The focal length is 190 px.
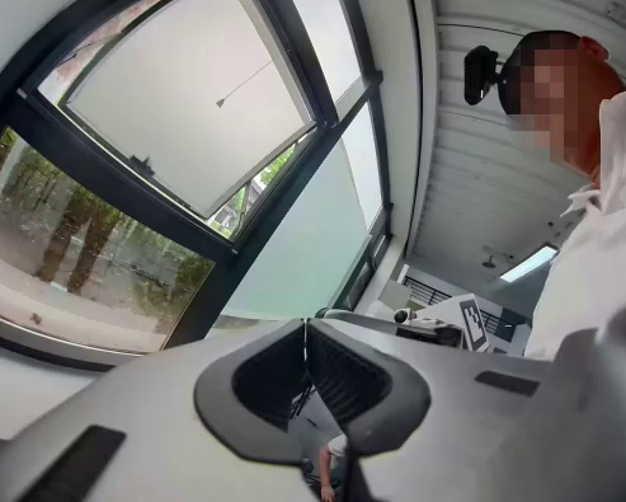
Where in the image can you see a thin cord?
(249, 79)

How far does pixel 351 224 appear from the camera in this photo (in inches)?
71.23

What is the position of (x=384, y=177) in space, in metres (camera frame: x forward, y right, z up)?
(1.995, 0.812, 0.819)

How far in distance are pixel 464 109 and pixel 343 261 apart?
180.2cm

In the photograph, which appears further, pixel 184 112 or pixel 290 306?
pixel 290 306

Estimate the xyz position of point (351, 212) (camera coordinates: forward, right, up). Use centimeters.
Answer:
(170.1, 34.9, 34.4)

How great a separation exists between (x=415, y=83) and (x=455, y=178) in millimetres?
1249

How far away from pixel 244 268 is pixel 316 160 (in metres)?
0.604

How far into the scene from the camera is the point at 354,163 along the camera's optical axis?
1.435m

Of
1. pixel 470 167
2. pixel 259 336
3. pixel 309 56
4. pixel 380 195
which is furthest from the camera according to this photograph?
pixel 380 195

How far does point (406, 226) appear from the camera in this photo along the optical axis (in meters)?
2.771

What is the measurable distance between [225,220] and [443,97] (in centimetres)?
187.5

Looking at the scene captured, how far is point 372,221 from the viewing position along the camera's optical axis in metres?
2.369

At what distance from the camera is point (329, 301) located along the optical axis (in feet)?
7.269

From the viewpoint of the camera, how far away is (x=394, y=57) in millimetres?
849

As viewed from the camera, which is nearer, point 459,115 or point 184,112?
point 184,112

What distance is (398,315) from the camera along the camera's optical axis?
0.222 metres

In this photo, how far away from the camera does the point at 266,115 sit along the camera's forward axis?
739mm
